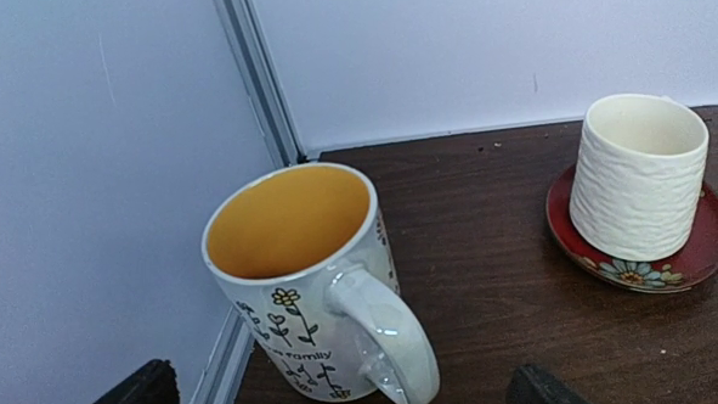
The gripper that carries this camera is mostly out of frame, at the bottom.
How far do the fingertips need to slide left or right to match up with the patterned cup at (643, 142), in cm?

22.2 cm to the right

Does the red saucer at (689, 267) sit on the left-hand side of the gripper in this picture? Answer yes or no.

No

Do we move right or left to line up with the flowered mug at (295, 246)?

Left

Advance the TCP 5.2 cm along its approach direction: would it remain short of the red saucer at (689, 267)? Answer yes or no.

Yes

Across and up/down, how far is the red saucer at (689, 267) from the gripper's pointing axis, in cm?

23.8 cm to the right, 5.4 cm down

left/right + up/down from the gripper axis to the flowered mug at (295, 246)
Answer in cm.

2.9 cm to the left, 4.6 cm down

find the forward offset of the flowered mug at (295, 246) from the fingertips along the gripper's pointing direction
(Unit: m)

Around 0.136 m

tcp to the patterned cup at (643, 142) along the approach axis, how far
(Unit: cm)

Around 17.5 cm

